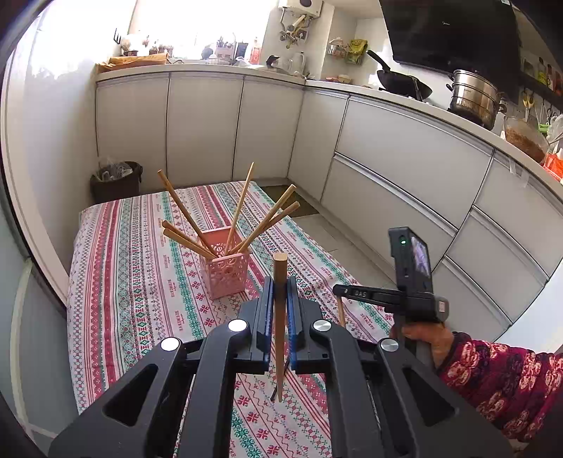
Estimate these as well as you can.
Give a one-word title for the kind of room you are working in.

Kitchen

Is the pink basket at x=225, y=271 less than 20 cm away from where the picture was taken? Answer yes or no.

No.

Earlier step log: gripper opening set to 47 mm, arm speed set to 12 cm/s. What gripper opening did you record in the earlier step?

The gripper opening was recorded as 47 mm.

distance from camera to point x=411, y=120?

65.9 cm.

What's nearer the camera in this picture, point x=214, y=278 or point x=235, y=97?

Point x=214, y=278.

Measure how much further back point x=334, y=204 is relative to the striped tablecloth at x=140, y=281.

80.9 cm.

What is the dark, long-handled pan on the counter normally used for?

It is normally used for frying or cooking food on a stove.

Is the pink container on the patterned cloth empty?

No, it holds sticks.

